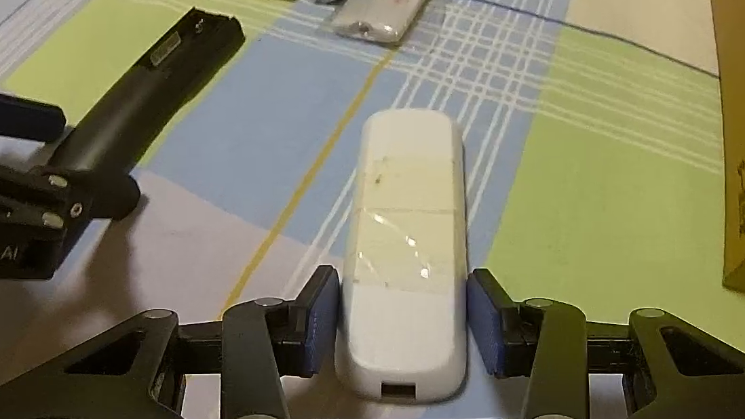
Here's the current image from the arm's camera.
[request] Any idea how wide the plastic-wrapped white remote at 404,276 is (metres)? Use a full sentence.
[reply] The real width of the plastic-wrapped white remote at 404,276 is roughly 0.034 metres.
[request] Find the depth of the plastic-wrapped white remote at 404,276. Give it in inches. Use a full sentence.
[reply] The z-distance from the camera to the plastic-wrapped white remote at 404,276 is 5.5 inches.
